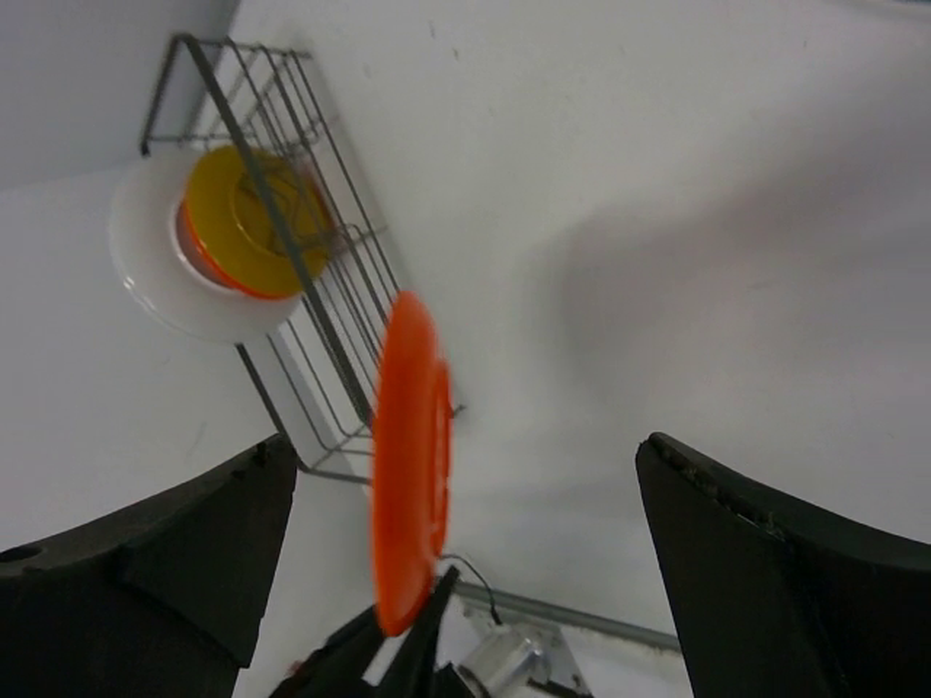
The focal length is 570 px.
the orange plate at <412, 429> separation from fingertips ... 0.06 m
